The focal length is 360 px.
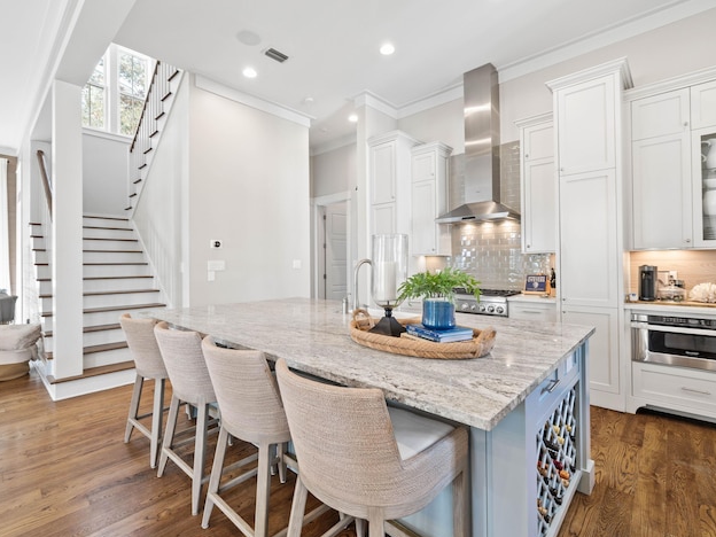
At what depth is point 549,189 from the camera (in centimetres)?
339

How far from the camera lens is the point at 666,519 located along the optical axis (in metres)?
1.64

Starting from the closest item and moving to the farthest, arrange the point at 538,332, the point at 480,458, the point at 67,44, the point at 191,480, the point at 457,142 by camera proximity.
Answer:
the point at 480,458 < the point at 538,332 < the point at 191,480 < the point at 67,44 < the point at 457,142

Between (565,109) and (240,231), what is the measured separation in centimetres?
348

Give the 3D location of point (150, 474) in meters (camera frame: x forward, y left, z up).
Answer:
(2.06, 1.17, -1.16)

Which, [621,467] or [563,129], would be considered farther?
[563,129]

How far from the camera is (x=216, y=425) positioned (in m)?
2.53

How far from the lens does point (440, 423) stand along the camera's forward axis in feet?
3.92

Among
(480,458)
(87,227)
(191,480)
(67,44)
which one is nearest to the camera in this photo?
(480,458)

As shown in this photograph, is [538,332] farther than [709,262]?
No

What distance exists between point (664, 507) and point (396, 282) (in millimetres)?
1680

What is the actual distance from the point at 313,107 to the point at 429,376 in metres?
4.45

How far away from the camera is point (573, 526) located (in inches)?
63.3

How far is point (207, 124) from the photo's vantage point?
156 inches

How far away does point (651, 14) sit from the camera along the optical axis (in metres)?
3.05

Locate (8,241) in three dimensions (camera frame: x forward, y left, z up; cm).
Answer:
(599, 573, 45)

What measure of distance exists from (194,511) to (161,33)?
3691mm

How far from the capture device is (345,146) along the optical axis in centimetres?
588

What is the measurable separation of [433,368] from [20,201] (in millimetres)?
7334

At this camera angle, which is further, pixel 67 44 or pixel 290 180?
pixel 290 180

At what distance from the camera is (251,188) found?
4389 millimetres

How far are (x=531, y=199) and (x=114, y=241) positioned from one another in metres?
5.48

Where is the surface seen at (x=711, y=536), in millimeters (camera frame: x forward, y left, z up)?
(1543, -1510, -1141)
